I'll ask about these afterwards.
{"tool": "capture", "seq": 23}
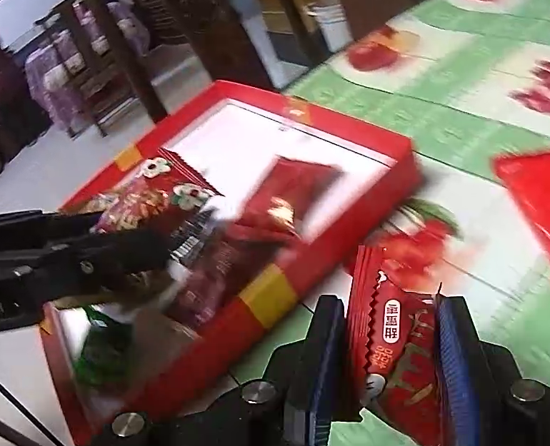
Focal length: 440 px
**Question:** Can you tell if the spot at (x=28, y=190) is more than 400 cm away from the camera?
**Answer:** no

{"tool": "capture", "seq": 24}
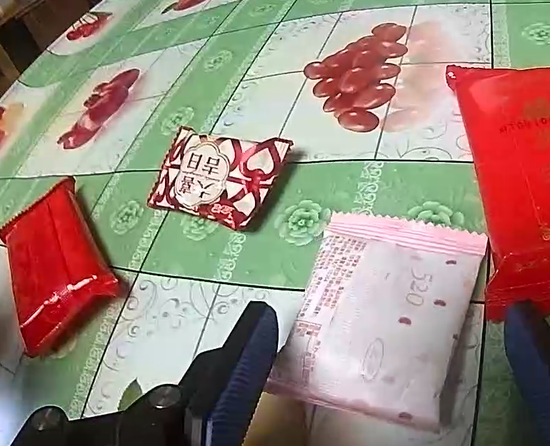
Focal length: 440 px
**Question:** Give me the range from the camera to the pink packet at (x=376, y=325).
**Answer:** about 11.5 cm

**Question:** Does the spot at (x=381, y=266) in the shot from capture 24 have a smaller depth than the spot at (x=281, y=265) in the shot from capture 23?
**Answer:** yes

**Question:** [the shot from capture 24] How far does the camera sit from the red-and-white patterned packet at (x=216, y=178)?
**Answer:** about 18.5 cm

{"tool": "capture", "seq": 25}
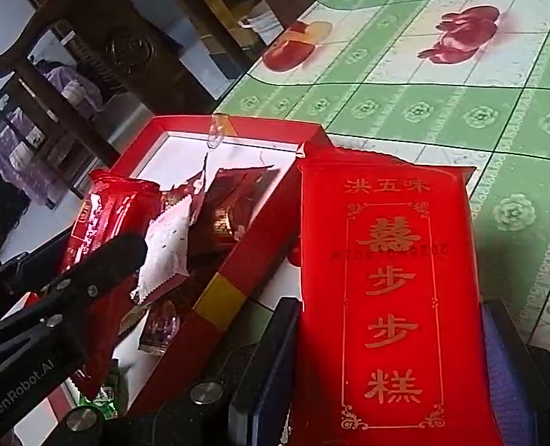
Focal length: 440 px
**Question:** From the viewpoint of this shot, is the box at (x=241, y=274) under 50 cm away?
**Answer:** yes

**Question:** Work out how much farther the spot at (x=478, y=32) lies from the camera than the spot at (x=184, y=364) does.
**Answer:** about 6.7 cm

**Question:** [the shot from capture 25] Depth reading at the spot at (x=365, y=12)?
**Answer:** about 43.5 cm

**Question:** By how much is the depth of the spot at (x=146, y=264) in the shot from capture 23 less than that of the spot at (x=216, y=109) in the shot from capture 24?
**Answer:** 5.7 cm

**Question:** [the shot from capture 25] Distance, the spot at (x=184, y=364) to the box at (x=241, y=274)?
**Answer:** about 6.1 cm

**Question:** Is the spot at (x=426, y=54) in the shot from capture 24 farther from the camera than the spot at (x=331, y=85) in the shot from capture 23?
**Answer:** no

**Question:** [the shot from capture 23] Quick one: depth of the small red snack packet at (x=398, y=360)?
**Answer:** about 10.2 cm

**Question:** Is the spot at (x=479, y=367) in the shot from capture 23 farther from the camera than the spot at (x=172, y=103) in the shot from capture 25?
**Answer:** no

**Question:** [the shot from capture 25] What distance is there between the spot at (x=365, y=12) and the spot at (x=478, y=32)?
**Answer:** about 16.8 cm

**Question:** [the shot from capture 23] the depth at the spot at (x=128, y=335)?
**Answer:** about 26.2 cm

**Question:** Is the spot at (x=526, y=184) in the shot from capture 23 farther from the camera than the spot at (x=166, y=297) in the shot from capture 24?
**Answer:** yes

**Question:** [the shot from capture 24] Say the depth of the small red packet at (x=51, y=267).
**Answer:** about 19.6 cm

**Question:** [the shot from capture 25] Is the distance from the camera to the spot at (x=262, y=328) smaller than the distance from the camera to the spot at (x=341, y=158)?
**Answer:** no

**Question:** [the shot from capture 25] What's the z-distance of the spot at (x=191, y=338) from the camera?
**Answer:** about 23.5 cm

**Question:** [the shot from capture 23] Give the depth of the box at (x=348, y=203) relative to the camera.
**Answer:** about 23.6 cm

